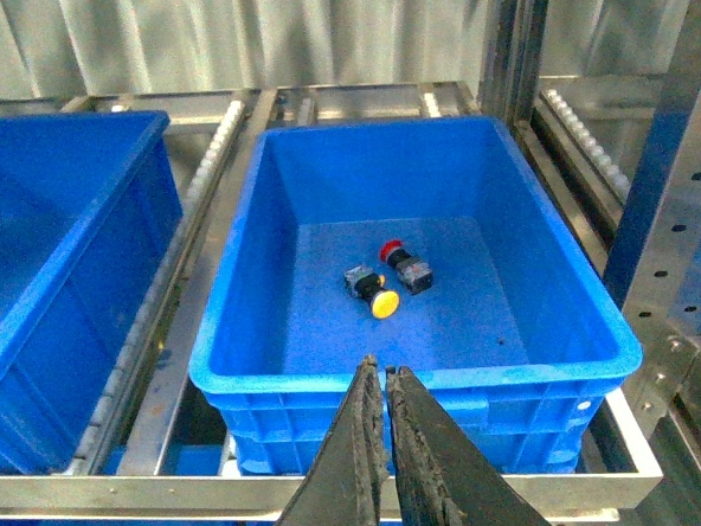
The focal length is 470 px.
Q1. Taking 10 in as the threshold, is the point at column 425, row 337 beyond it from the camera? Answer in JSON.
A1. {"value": true}

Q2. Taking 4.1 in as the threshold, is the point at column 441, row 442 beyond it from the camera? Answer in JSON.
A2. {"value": false}

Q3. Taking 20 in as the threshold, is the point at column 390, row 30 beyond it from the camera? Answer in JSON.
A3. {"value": true}

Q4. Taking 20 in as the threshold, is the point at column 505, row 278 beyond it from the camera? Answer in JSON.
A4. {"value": true}

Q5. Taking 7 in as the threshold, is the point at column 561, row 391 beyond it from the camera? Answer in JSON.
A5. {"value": true}

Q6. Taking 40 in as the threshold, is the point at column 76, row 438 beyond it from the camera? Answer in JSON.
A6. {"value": false}

